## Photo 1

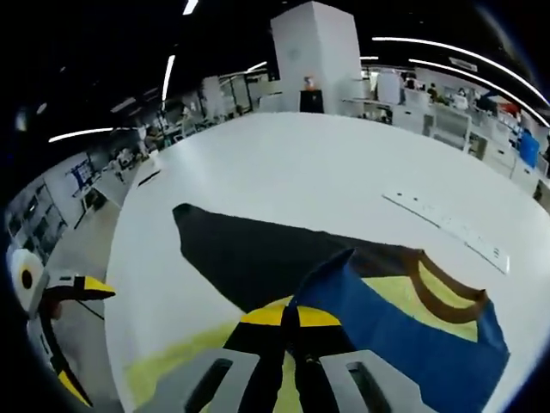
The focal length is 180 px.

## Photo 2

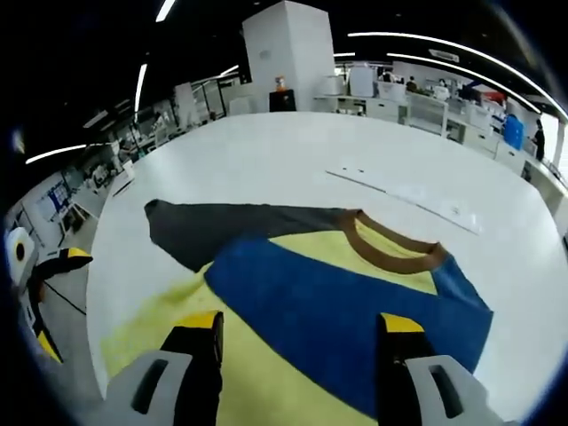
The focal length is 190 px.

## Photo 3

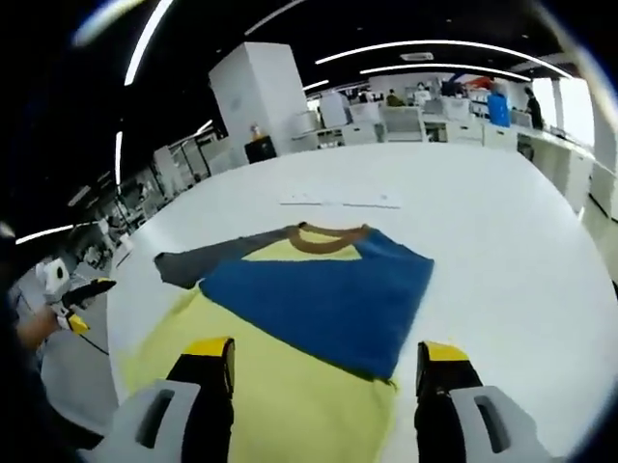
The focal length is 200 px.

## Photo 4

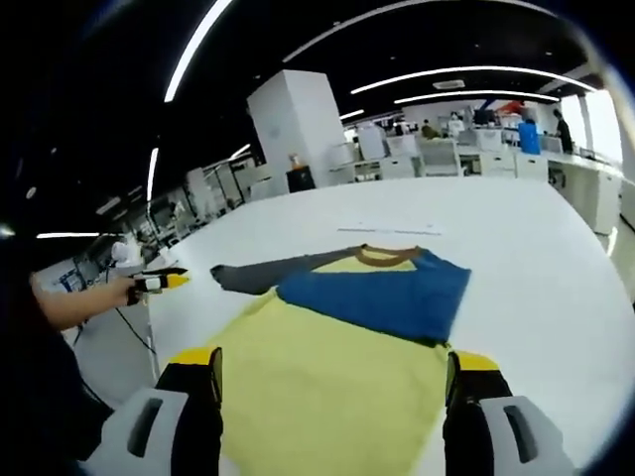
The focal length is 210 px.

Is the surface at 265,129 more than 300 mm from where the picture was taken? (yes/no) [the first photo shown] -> yes
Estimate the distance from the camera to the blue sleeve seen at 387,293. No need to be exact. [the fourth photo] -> 294 mm
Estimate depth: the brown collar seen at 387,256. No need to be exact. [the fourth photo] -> 394 mm
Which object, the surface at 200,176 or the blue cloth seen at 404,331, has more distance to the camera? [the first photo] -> the surface at 200,176
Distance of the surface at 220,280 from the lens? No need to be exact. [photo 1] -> 215 mm
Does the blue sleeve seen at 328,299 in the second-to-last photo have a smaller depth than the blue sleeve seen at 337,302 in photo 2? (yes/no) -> no
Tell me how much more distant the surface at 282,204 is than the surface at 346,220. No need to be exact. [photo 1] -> 56 mm
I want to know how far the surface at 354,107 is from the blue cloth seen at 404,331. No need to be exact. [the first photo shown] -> 2983 mm
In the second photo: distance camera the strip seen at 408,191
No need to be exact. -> 281 mm
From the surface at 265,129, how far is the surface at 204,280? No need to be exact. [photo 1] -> 793 mm
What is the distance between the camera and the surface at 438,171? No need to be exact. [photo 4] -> 1897 mm
